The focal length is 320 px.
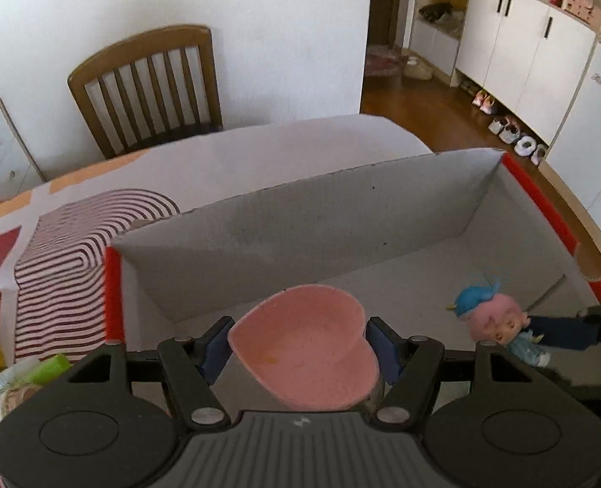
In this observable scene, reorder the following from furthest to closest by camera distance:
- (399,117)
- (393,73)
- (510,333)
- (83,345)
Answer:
1. (393,73)
2. (399,117)
3. (83,345)
4. (510,333)

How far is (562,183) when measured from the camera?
4.295 feet

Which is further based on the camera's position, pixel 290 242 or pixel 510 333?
pixel 290 242

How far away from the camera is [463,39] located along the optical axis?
166.0 cm

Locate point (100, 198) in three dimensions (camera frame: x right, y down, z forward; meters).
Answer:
(-0.234, -0.054, 0.314)

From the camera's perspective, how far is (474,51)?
1.627m

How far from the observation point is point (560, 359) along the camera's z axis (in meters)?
0.162

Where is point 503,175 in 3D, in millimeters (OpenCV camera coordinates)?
(150, -51, 195)

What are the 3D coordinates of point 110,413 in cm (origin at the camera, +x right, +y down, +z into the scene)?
(-4.2, 3.7, 5.3)

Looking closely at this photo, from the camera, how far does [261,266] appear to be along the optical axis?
0.206 m

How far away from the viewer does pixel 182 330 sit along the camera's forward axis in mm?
222

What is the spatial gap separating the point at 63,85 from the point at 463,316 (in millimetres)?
1132

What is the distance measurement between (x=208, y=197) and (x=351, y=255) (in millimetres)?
153

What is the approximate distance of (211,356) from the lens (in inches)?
4.13

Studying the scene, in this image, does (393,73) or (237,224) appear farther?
(393,73)

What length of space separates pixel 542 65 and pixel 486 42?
18.82 inches

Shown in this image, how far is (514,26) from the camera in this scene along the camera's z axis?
120.2 centimetres

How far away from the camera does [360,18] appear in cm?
84.2

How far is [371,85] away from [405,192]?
2161mm

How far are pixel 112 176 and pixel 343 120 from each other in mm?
301

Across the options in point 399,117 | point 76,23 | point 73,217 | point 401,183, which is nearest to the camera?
point 401,183

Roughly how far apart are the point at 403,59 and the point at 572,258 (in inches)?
101.02

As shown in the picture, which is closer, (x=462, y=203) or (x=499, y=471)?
(x=499, y=471)
